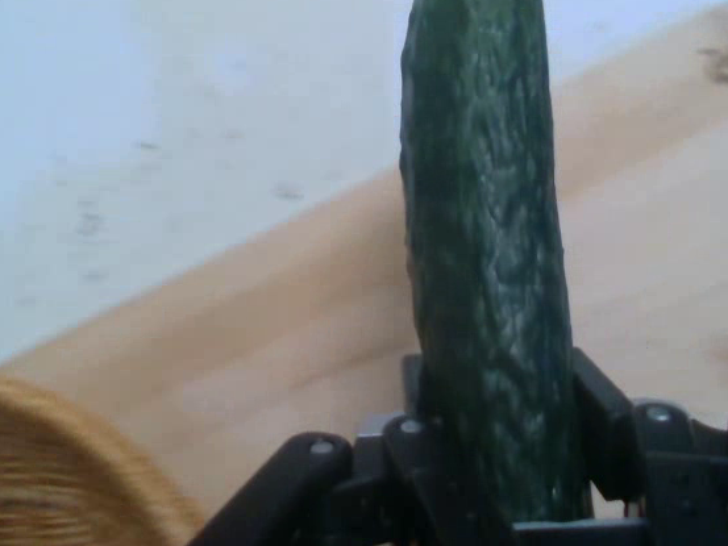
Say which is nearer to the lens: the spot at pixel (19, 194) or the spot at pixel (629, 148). The spot at pixel (629, 148).
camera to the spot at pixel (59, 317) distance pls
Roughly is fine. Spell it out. Thirty-six centimetres.
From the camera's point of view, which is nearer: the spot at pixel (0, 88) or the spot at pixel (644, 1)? The spot at pixel (644, 1).
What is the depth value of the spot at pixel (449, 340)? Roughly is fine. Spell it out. Sixteen centimetres.
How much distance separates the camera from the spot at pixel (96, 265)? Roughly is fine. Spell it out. Thirty-six centimetres.
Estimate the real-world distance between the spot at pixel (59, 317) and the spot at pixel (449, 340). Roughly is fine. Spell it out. Twenty-five centimetres.
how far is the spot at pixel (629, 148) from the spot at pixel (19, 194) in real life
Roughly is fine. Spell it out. Twenty-seven centimetres.
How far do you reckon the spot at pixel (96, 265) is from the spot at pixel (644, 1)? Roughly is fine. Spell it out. Twenty-six centimetres.
